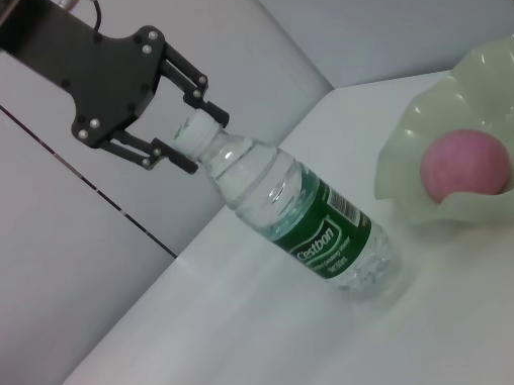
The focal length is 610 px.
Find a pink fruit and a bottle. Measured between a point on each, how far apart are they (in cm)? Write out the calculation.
Pink fruit: pixel (468, 161), depth ≈ 44.1 cm
Bottle: pixel (268, 188), depth ≈ 41.9 cm
Offset in the image plane ≈ 14.3 cm
Depth offset = 44.1 - 41.9 = 2.2 cm
Distance = √(offset in the image plane² + depth offset²) = √(14.3² + 2.2²) = 14.5 cm
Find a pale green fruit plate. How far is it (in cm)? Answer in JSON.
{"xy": [489, 94], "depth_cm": 53.6}
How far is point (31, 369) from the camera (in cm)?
82.3
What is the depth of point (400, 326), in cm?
44.2
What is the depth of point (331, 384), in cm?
44.8
